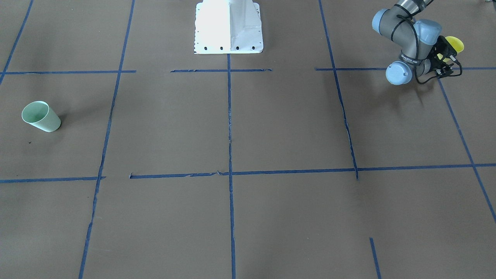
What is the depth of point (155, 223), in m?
0.767
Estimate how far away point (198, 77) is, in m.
0.983
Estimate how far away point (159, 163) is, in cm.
84.2
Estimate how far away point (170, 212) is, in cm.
78.1
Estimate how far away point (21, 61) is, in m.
0.968
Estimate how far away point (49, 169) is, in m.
0.817
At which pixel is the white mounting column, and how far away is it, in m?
(222, 26), 0.997 m
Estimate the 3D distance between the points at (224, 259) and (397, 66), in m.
0.779
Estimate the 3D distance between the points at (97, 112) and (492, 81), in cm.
146.6
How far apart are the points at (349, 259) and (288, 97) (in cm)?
55.1
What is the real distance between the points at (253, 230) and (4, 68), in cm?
104.6
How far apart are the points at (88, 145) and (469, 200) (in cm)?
121.2
